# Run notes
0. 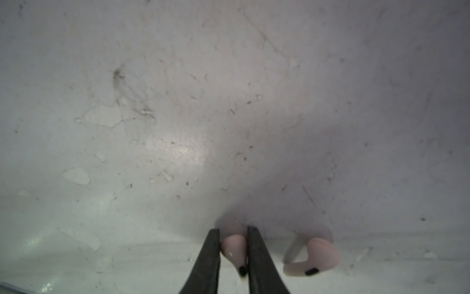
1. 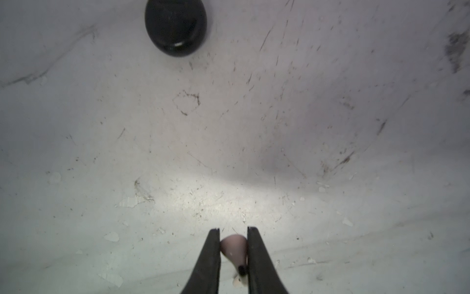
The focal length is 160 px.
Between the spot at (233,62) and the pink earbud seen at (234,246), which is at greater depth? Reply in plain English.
The spot at (233,62) is the farther one.

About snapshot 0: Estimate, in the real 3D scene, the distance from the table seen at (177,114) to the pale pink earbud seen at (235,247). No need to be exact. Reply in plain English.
Roughly 7 centimeters in a straight line.

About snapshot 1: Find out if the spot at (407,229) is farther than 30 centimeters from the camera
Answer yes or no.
No.

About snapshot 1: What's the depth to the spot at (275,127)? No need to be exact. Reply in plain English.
Its depth is about 14 centimeters.

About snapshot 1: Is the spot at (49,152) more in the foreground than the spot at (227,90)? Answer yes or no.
No.

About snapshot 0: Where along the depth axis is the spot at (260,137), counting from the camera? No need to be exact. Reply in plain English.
Roughly 8 centimeters.

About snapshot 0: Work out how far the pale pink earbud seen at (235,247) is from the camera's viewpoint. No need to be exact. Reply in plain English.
Close to 9 centimeters.

